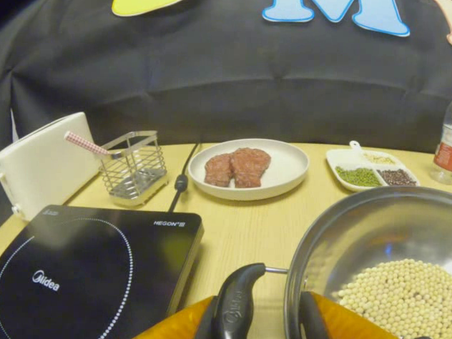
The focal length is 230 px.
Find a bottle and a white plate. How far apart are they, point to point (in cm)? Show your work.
Bottle: at (443, 177), depth ≈ 35.5 cm
White plate: at (287, 171), depth ≈ 41.3 cm
Difference in the image plane ≈ 32.8 cm
Depth difference = 41.3 − 35.5 = 5.8 cm
Distance = √(difference in the image plane² + depth difference²) = √(32.8² + 5.8²) = 33.3 cm
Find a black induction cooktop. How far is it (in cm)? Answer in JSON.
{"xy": [86, 280], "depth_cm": 15.5}
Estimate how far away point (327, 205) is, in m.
0.33
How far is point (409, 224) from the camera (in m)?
0.21
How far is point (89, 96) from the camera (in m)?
0.47
